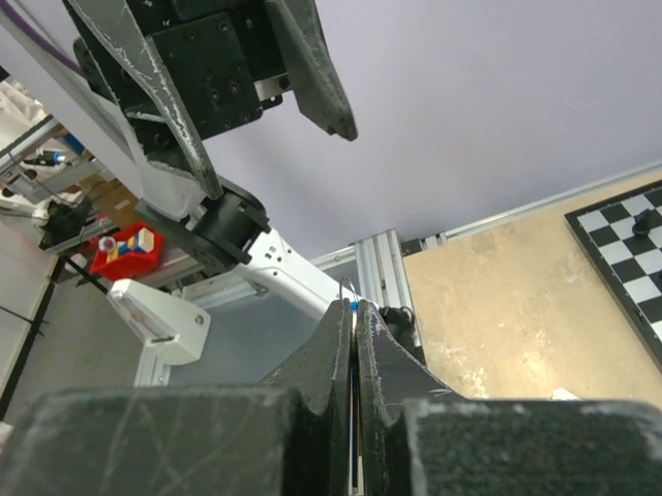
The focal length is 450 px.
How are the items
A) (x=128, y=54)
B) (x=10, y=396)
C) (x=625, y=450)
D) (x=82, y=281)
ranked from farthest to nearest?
(x=82, y=281) > (x=10, y=396) > (x=128, y=54) > (x=625, y=450)

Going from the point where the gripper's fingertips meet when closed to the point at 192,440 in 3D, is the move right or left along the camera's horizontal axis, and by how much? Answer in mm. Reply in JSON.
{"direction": "left", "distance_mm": 17}

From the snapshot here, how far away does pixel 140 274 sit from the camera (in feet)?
3.992

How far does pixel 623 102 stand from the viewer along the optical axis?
703mm

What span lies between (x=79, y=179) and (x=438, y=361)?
2.846ft

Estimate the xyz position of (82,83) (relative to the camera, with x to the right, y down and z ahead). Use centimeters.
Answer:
(-33.0, -21.9, 61.7)

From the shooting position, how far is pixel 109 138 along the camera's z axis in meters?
0.692

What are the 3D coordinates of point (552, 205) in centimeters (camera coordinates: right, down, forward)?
(40.3, -7.8, 78.8)

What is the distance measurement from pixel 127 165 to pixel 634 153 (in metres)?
0.870

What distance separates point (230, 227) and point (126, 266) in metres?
0.802

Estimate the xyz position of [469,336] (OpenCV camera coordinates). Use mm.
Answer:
(219, 140, 695)

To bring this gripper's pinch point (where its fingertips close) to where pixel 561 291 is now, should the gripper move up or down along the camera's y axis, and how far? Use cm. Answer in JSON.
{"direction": "down", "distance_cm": 4.0}

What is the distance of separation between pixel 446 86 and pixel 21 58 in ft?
1.995

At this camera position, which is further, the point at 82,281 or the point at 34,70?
the point at 82,281

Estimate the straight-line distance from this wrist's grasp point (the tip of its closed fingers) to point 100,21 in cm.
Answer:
14.5

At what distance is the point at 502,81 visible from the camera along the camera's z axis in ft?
2.226

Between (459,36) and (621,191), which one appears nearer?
(459,36)

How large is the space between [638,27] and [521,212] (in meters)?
0.335

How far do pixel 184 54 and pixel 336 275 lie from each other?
0.711 meters

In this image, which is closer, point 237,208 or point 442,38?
point 237,208

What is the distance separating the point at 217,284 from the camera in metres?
1.026

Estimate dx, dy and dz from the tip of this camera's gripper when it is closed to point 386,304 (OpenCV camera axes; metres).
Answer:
(0.092, 0.073, 0.650)

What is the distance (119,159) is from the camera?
732 millimetres

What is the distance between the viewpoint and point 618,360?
579 mm

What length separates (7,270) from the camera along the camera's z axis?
8.603 ft

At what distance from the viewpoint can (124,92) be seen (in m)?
0.202

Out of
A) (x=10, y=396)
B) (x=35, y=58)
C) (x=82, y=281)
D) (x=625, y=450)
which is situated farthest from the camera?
(x=82, y=281)
